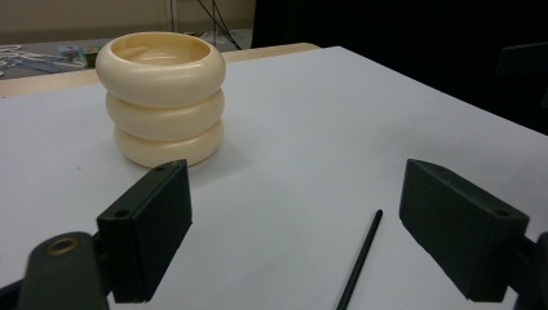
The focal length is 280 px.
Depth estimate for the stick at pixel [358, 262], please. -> Around 21.0 cm.
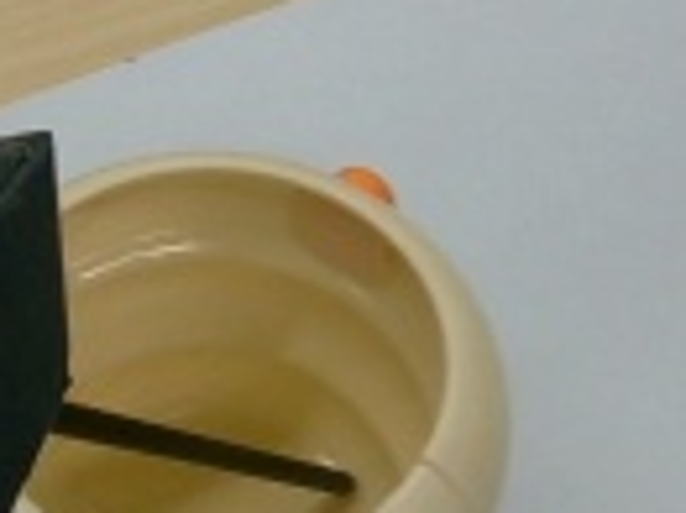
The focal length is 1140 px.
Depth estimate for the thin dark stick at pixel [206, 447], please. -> Around 24.6 cm.
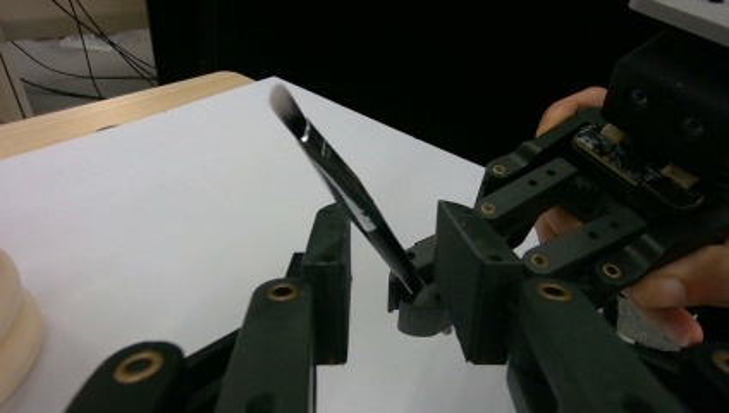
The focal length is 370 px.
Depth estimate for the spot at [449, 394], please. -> Around 24.0 cm.
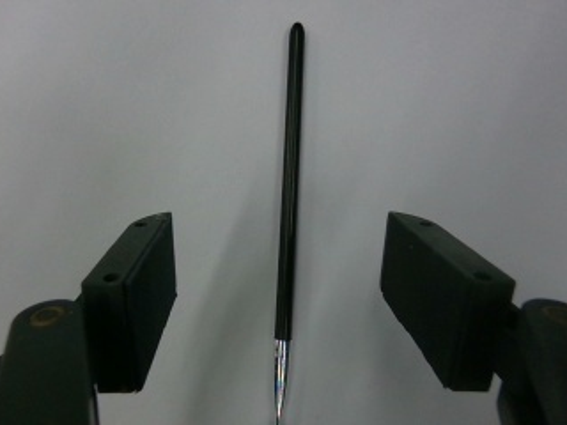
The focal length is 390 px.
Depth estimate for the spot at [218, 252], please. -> Around 13.9 cm.
